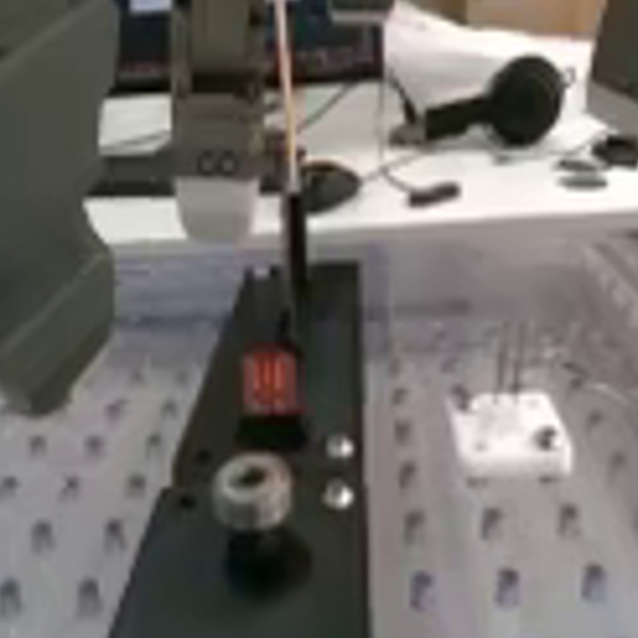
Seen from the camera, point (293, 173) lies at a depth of 38.6 centimetres.
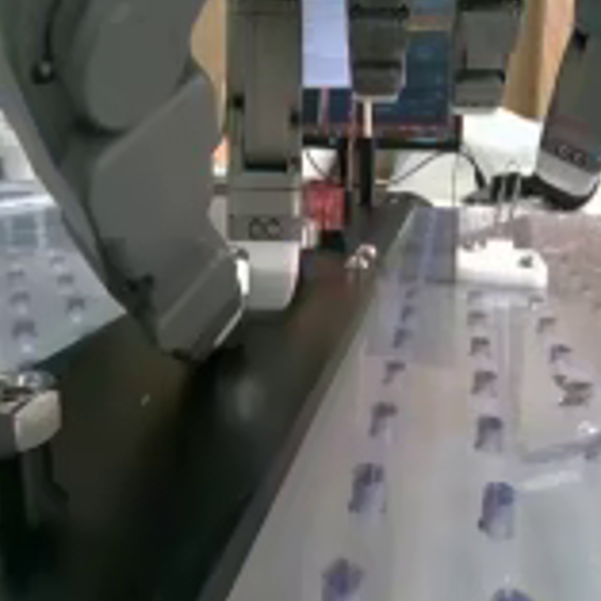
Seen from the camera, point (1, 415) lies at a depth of 7.8 centimetres.
